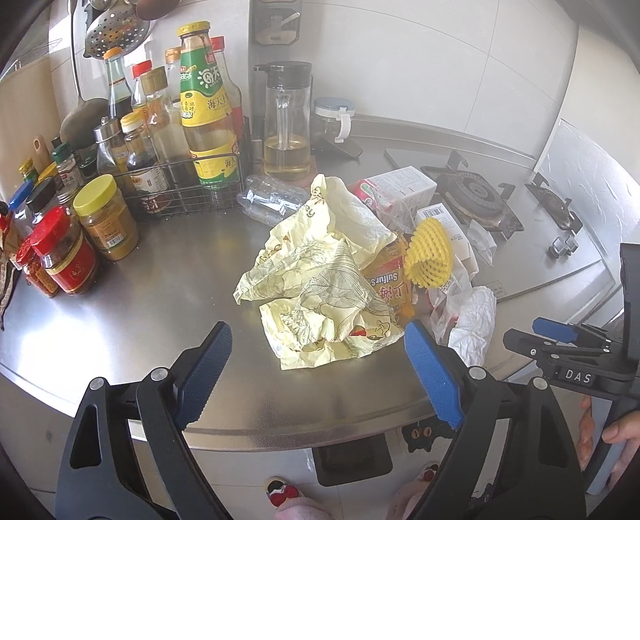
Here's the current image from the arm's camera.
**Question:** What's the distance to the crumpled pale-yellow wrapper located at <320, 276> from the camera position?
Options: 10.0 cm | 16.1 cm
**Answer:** 16.1 cm

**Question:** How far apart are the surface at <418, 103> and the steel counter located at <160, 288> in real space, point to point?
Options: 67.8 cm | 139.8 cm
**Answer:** 67.8 cm

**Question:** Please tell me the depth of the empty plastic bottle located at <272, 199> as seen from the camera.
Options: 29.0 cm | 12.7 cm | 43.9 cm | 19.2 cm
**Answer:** 29.0 cm

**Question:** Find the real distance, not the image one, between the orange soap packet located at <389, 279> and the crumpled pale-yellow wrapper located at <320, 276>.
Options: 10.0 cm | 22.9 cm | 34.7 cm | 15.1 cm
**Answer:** 10.0 cm

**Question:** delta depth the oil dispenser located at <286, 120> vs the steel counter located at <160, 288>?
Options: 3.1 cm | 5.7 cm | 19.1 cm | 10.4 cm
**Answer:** 5.7 cm

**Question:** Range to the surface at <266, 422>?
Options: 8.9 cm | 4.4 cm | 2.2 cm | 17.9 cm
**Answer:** 17.9 cm

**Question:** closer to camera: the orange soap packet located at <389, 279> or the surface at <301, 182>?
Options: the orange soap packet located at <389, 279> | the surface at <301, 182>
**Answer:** the orange soap packet located at <389, 279>

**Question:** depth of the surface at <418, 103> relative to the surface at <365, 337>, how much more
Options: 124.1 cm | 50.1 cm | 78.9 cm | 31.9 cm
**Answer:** 31.9 cm

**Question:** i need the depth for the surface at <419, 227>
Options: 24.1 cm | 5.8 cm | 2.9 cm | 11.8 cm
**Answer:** 24.1 cm

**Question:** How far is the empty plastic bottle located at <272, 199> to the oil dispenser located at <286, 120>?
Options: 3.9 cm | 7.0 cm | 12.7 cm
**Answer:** 12.7 cm

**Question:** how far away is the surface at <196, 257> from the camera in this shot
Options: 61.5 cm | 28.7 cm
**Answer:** 28.7 cm

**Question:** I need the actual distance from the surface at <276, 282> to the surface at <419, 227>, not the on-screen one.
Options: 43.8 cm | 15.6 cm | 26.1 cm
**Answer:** 15.6 cm

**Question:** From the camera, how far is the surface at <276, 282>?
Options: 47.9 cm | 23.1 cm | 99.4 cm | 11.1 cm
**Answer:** 23.1 cm

